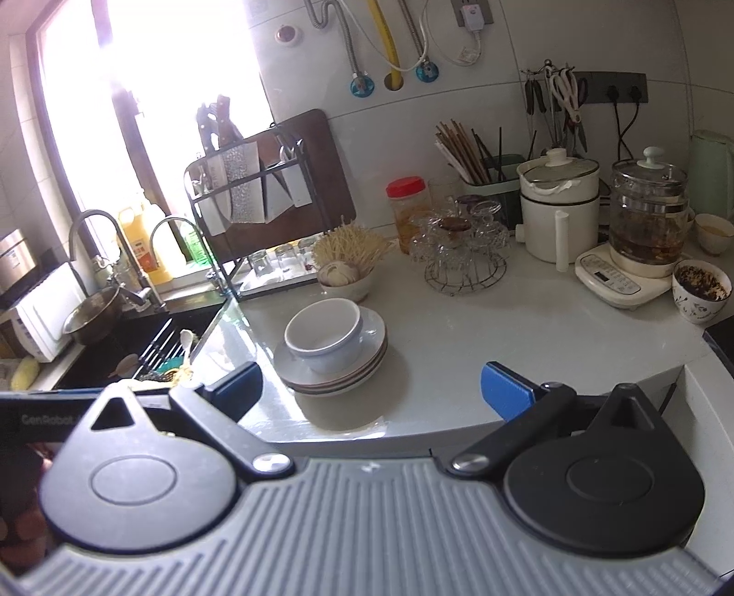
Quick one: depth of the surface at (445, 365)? 479 millimetres.
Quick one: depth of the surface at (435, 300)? 623 millimetres.
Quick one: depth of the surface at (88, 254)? 1120 millimetres.
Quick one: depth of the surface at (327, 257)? 688 millimetres.
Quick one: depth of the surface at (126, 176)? 966 millimetres.
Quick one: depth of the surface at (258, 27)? 624 millimetres.
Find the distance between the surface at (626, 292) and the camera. 430 millimetres.
